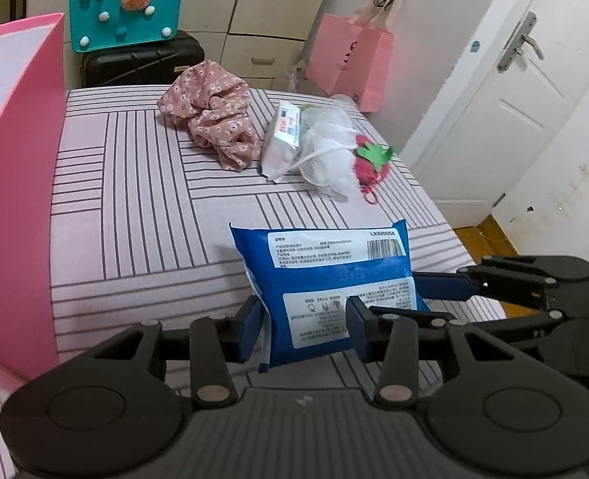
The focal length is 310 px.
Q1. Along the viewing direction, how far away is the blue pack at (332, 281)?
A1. The depth is 0.17 m.

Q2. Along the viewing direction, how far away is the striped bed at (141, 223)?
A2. The depth is 0.20 m.

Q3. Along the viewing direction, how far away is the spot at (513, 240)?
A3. The depth is 1.39 m.

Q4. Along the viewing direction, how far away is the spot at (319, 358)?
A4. The depth is 0.19 m.

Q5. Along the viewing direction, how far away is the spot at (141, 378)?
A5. The depth is 0.06 m.

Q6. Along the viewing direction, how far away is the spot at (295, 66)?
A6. The depth is 1.11 m.

